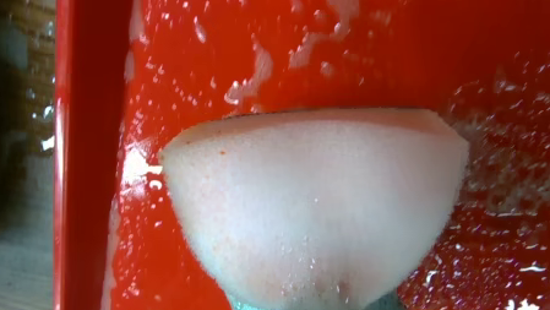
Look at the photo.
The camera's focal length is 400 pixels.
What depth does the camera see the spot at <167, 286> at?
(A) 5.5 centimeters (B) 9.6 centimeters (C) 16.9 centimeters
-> (C)
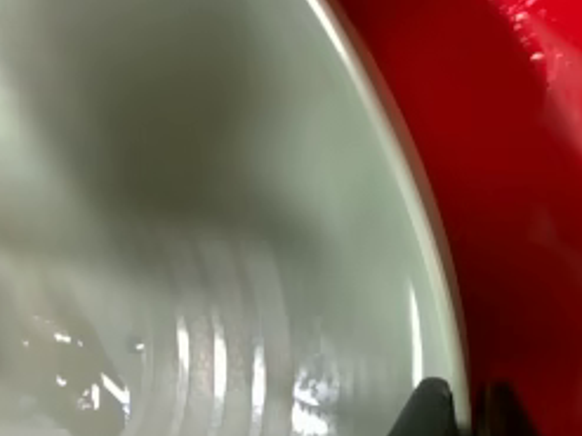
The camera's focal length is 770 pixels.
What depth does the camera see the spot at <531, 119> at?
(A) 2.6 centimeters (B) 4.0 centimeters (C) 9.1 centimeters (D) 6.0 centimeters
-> (C)
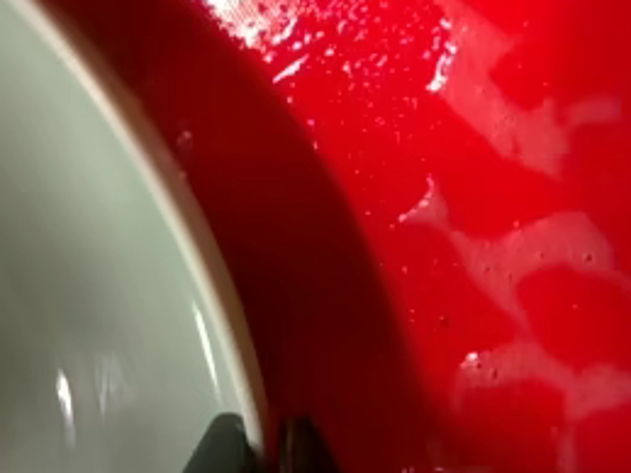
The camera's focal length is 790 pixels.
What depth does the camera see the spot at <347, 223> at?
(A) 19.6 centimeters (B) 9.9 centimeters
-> (B)
